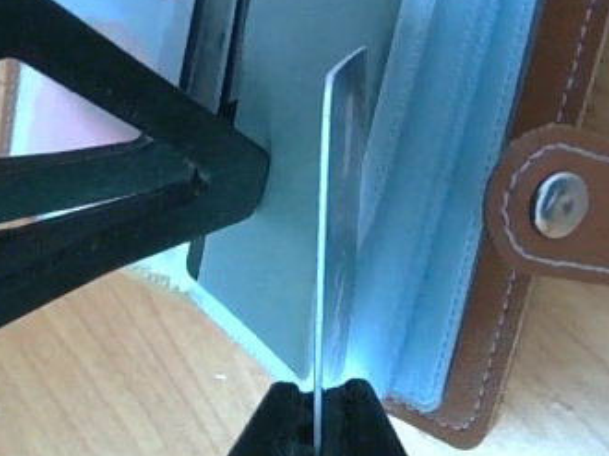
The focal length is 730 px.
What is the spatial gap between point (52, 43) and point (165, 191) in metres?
0.041

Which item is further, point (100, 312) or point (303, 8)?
point (100, 312)

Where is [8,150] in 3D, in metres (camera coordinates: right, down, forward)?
(-0.086, -0.023, 0.209)

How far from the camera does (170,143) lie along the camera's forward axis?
0.125 metres

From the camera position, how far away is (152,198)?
134 mm

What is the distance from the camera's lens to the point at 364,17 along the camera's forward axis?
12.5 cm

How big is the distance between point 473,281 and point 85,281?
0.066 meters

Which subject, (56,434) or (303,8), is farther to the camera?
(56,434)

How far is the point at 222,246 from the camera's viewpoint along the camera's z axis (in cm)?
15.4

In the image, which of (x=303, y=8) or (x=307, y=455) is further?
(x=303, y=8)

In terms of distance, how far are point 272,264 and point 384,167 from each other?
0.104 ft

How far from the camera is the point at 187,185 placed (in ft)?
0.452

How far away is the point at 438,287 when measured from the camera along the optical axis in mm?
127

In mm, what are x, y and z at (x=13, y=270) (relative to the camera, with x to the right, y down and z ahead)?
(-46, 7, 116)

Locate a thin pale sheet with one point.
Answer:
(338, 204)

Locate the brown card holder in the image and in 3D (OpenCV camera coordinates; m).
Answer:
(565,37), at (0.042, -0.031, 0.113)

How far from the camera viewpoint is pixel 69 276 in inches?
4.80

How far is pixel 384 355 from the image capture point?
134mm

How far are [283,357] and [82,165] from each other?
0.191ft
